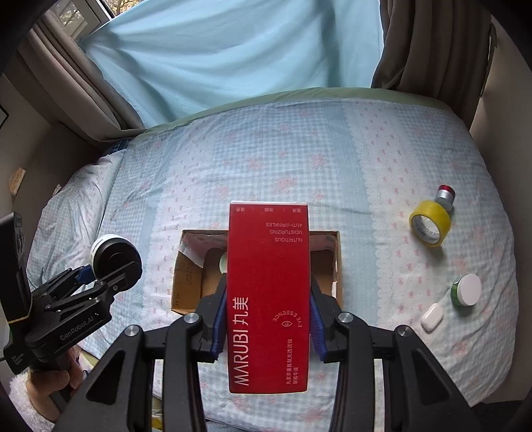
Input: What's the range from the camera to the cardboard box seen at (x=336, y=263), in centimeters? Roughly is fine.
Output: 31 centimeters
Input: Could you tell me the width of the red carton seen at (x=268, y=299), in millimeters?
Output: 38 millimeters
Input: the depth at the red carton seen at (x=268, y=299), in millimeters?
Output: 87 millimeters
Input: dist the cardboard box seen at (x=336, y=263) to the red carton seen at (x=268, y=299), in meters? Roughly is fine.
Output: 0.25 meters
